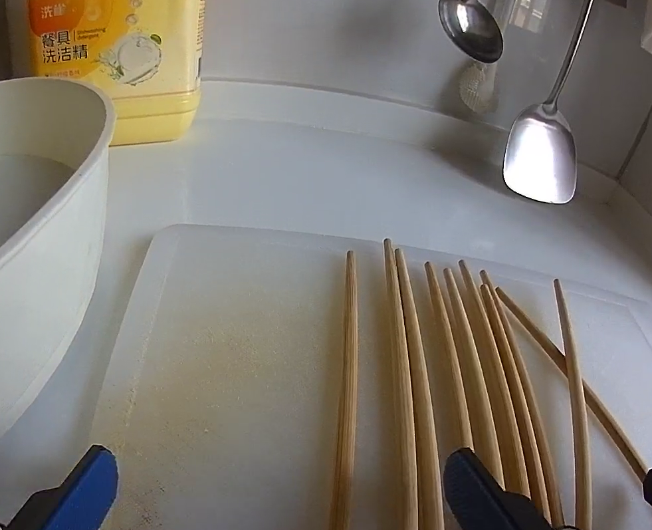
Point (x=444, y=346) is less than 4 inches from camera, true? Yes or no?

No

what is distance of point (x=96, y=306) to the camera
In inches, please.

6.5 inches

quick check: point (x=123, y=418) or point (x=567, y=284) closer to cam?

Point (x=123, y=418)

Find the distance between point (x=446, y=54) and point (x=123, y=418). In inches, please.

16.1 inches

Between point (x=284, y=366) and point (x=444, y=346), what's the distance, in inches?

2.9 inches

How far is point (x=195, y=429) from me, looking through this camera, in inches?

4.8 inches

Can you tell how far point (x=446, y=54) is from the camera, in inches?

14.2 inches

